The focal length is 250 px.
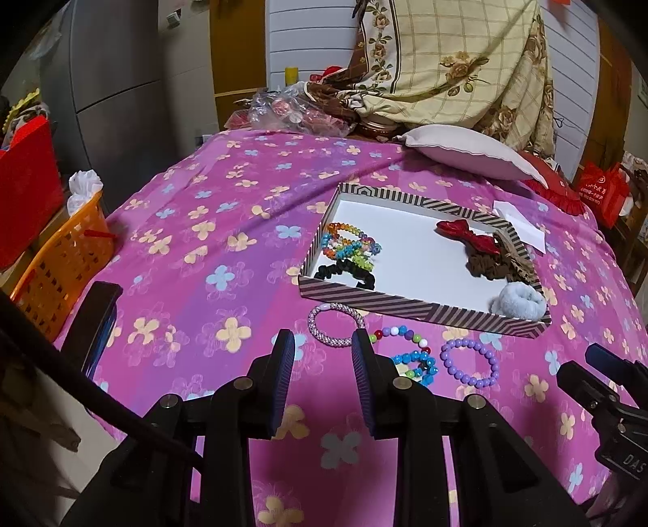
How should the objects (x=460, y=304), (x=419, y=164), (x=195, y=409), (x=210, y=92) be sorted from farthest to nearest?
1. (x=210, y=92)
2. (x=419, y=164)
3. (x=460, y=304)
4. (x=195, y=409)

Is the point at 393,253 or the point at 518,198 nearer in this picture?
the point at 393,253

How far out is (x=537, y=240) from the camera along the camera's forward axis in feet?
1.200

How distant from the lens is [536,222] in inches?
17.73

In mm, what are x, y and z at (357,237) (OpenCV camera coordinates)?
(49, -51, 366)

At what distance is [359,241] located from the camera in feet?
1.091

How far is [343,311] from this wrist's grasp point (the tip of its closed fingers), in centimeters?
14.8

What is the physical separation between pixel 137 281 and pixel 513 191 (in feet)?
2.891

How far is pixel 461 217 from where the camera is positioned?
0.393 metres

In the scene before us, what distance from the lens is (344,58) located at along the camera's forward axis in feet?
2.753

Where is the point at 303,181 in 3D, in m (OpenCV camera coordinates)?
(-0.043, -0.186, 0.489)

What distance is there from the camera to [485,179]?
568 millimetres

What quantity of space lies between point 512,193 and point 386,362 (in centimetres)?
67.2

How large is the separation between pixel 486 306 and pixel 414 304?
129 mm

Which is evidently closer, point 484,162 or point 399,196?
point 399,196

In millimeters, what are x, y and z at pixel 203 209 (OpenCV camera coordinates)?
(-232, -119, 426)

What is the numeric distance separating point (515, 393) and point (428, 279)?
191mm

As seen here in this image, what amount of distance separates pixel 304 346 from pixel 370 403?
0.594ft

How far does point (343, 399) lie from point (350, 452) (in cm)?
5.3

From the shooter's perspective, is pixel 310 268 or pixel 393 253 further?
pixel 393 253

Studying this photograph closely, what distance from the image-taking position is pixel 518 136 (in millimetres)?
715

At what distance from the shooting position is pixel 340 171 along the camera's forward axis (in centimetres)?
53.0

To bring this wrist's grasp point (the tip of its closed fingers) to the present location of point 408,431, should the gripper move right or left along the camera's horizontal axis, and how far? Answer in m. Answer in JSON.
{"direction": "right", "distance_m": 0.023}

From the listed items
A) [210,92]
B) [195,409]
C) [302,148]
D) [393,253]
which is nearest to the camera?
[195,409]

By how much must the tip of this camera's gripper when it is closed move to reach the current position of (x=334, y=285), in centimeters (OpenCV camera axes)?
(1.0, -2.1, 12.9)

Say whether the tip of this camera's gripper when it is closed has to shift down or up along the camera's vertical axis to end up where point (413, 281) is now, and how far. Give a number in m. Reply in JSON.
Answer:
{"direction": "up", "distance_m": 0.022}

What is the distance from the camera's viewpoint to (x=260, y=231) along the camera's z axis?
37.4 centimetres
